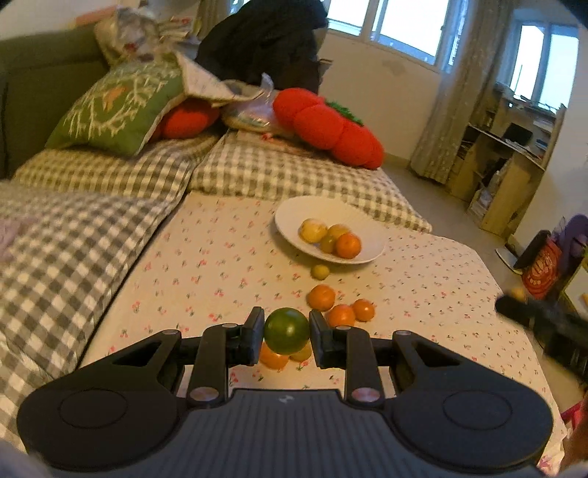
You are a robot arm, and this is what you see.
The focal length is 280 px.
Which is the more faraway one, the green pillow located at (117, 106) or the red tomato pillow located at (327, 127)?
The red tomato pillow, by depth.

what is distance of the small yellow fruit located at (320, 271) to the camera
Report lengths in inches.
17.1 in or so.

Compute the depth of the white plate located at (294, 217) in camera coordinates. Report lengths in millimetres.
The depth is 525 mm.

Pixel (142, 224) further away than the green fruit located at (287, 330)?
Yes.

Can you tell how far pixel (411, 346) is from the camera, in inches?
It's roughly 3.3 in from the lens.

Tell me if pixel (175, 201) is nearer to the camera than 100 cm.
Yes.

